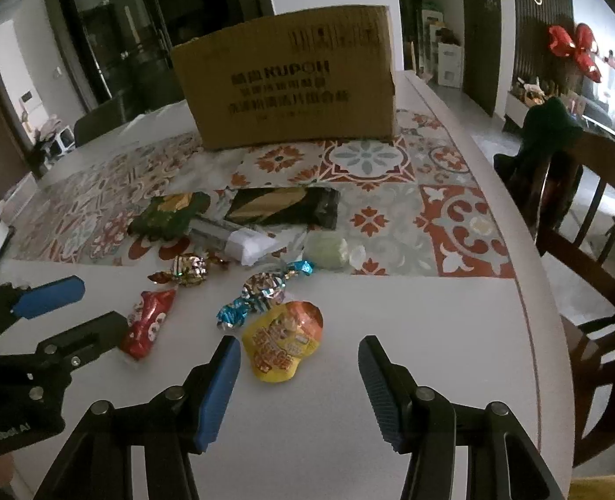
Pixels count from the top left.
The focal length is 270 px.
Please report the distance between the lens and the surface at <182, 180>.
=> 28.7 cm.
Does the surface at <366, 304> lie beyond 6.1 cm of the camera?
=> Yes.
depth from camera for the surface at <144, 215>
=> 22.7 cm.
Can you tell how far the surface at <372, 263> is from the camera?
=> 17.1 cm.
